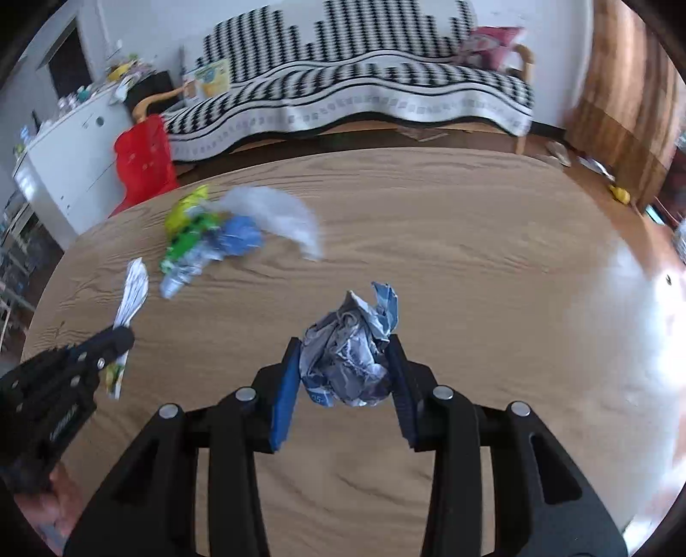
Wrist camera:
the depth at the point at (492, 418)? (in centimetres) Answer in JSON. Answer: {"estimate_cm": 7.0}
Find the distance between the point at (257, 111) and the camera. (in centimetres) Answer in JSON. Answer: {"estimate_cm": 73.5}
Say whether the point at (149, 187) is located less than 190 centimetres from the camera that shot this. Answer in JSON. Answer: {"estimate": true}
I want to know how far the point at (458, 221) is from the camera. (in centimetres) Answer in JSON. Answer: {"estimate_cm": 24.3}
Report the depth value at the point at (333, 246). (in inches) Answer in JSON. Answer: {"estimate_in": 9.6}
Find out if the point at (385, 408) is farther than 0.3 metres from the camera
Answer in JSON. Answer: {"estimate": false}
